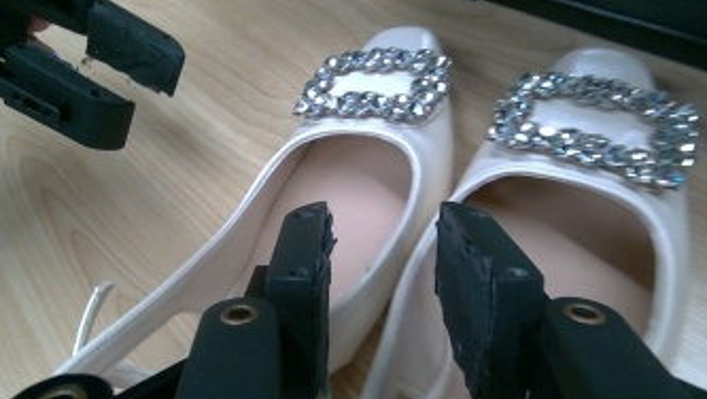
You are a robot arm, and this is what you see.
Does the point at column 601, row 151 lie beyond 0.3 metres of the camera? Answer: nope
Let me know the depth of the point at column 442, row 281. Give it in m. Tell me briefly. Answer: Looking through the camera, the point at column 442, row 281 is about 0.101 metres away.
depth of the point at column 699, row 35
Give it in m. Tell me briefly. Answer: The camera sees the point at column 699, row 35 at a depth of 0.175 metres.
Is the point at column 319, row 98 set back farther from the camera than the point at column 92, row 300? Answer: nope
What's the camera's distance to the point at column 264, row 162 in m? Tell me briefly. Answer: Looking through the camera, the point at column 264, row 162 is about 0.232 metres away.
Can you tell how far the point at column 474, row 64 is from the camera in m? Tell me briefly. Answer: The z-distance from the camera to the point at column 474, row 64 is 0.215 metres.
